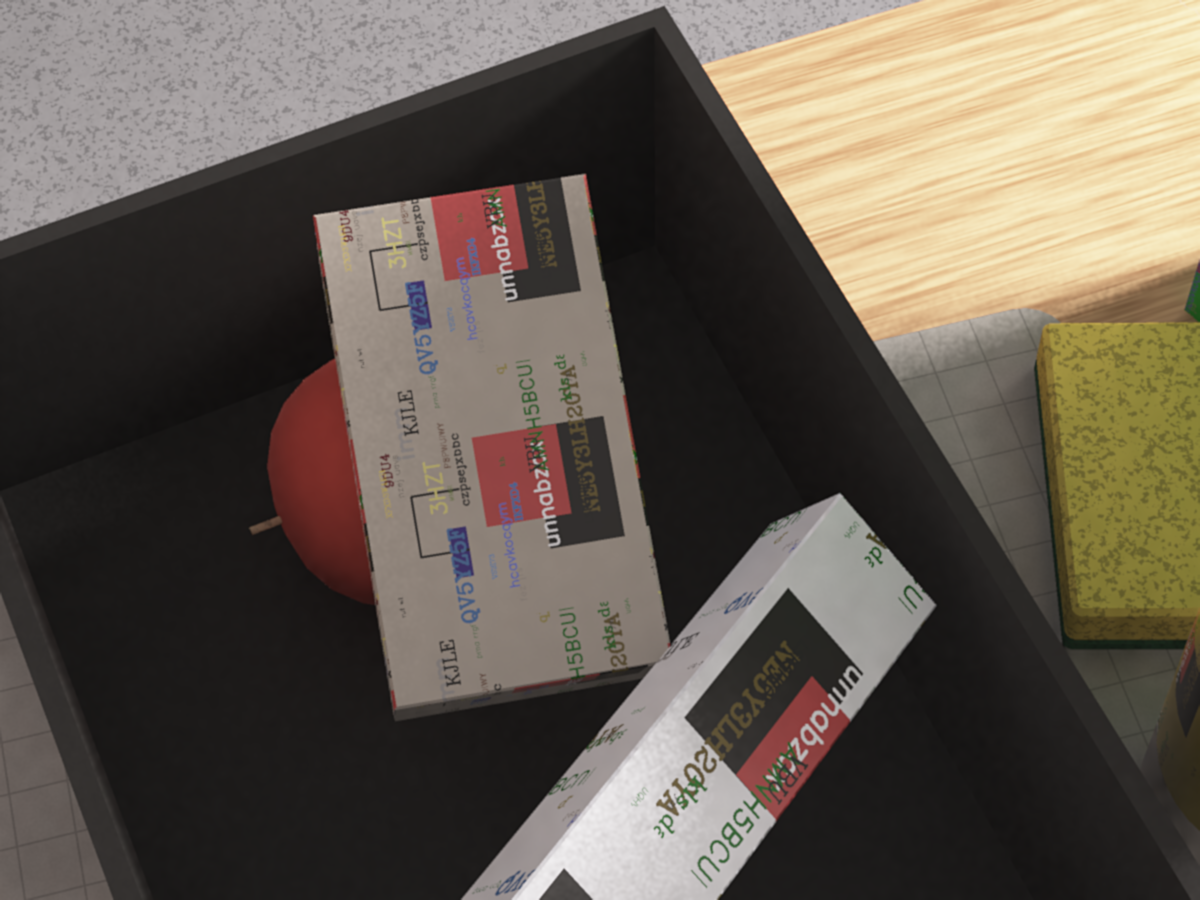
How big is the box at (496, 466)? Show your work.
Physical size ≈ 14.4 cm
Edges: (451, 194), (534, 696)
Apparent size = √((534 - 451)² + (696 - 194)²) = 509 px
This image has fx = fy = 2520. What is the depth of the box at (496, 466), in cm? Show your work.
Depth = focal length × physical size / apparent size = 2520 × 14.4 / 509 = 71.3 cm
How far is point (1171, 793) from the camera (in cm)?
75.1
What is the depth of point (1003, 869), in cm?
78.0
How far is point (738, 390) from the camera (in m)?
0.876
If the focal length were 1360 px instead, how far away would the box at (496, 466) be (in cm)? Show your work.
Depth = focal length × physical size / apparent size = 1360 × 14.4 / 509 = 38.5 cm
